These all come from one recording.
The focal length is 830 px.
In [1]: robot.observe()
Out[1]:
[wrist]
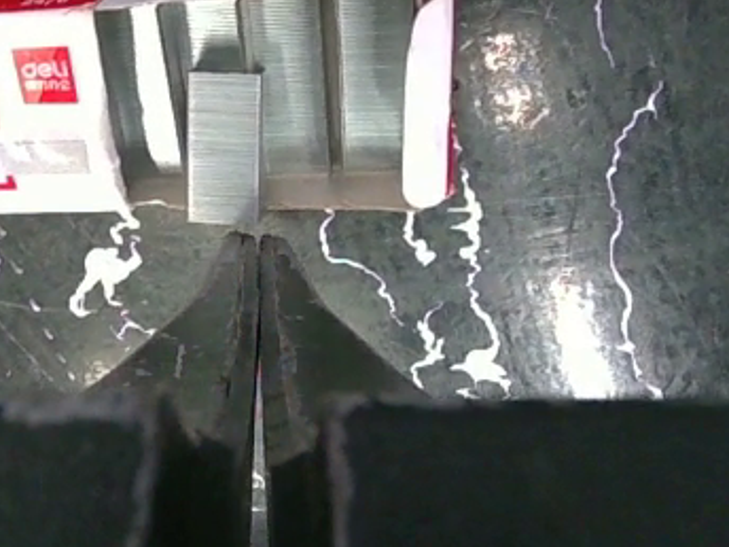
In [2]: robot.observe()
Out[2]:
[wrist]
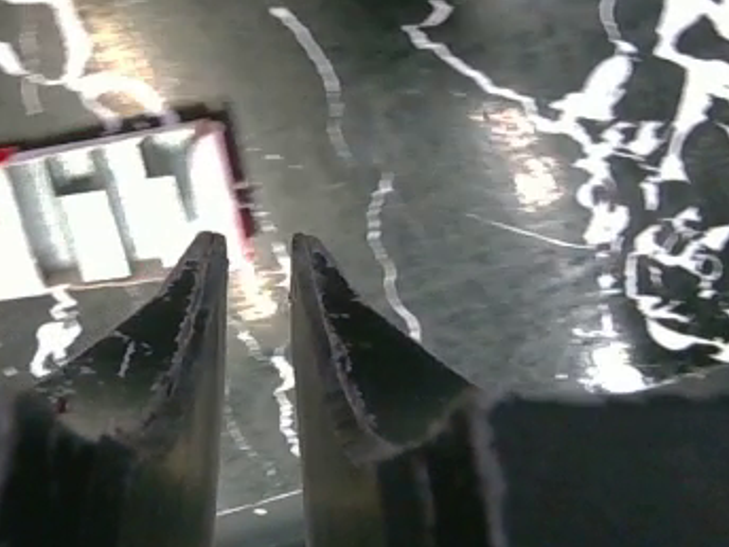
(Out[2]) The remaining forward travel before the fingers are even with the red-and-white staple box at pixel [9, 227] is 4.4 cm.
